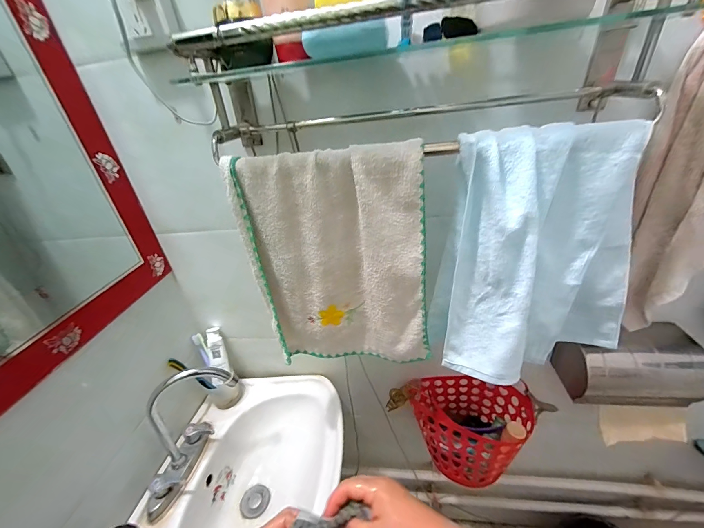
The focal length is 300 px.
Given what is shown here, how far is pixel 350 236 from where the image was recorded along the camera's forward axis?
44.3 cm

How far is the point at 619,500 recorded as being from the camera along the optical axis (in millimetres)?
905

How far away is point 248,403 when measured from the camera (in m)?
0.769

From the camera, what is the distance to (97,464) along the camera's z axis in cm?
52.9

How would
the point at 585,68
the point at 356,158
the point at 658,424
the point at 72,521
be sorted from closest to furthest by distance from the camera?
the point at 356,158 → the point at 585,68 → the point at 72,521 → the point at 658,424

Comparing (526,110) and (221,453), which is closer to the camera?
(526,110)

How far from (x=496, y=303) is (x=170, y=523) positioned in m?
0.700

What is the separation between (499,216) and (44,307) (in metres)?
1.034

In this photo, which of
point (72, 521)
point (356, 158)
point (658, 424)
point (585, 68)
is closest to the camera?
point (356, 158)

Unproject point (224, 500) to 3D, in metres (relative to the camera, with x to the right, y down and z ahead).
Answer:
(-0.277, 0.515, 0.657)

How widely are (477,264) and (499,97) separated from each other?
0.813 feet

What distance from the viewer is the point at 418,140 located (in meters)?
0.364

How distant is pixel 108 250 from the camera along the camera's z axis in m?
0.824

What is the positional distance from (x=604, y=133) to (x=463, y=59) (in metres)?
0.210

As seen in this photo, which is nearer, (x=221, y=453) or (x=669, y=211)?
(x=669, y=211)

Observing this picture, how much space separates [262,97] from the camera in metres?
0.478

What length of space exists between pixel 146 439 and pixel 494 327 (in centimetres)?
71.2

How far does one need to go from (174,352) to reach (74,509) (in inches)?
11.05

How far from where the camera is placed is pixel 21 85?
501 millimetres

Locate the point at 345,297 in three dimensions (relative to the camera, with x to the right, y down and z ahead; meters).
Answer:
(-0.010, 0.055, 0.495)

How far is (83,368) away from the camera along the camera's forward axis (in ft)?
1.645

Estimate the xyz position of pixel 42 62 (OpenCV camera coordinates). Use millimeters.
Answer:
(-447, -290, 436)

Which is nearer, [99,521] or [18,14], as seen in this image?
[18,14]
